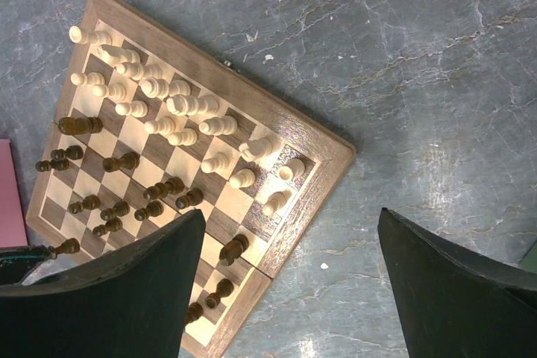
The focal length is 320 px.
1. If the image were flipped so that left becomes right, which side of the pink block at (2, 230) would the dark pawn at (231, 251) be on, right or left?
left
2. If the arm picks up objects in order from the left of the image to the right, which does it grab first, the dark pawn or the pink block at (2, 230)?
the pink block
